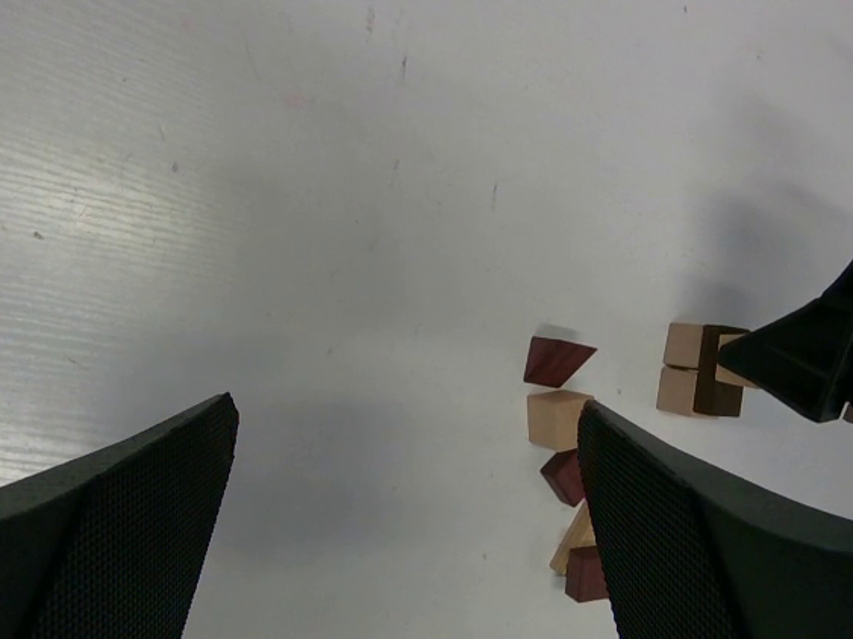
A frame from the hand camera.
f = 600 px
To line up with the gripper, the brown cube seen at 585,573 must be moved to the left in this image.
the on-screen vertical direction for getting the brown cube seen at 585,573 to the tan cube seen at 552,411 is up
As seen in the photo, from the gripper the tan cube seen at 552,411 is off to the right.
